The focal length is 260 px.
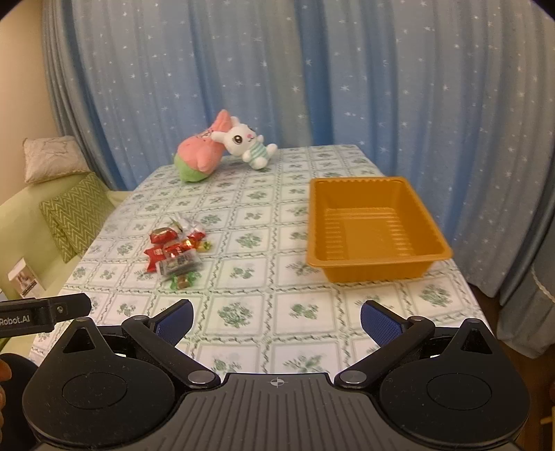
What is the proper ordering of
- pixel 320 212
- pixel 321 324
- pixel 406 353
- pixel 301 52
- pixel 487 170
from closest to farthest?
pixel 406 353 → pixel 321 324 → pixel 320 212 → pixel 301 52 → pixel 487 170

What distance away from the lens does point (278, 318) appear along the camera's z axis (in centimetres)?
35.3

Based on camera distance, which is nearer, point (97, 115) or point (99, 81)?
point (99, 81)

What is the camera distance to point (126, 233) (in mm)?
585

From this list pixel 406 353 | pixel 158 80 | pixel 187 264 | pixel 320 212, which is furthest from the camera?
pixel 158 80

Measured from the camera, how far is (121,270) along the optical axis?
0.477 meters

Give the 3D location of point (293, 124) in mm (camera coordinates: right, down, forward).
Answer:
(64, -426, 889)

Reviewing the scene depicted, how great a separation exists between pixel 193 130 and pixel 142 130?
0.324m

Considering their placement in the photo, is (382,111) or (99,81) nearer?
(382,111)

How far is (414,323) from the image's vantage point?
0.273 ft

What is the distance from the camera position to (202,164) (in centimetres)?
68.6

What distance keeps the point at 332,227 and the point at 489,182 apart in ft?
3.107

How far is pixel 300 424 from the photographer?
43 millimetres

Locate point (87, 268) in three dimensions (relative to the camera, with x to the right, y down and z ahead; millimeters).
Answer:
(-436, 65, 490)

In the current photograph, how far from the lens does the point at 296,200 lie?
0.603 meters

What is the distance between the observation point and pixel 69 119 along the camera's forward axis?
3.658 ft

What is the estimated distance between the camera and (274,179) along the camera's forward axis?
70.3 cm

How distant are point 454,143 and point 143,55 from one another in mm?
1376

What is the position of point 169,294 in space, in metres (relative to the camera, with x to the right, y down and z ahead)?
(-0.180, 0.091, 0.411)

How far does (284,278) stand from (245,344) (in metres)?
0.130

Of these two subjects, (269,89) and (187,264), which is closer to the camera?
(187,264)

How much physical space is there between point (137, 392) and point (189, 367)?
0.017 meters

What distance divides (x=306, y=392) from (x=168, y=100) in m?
1.254
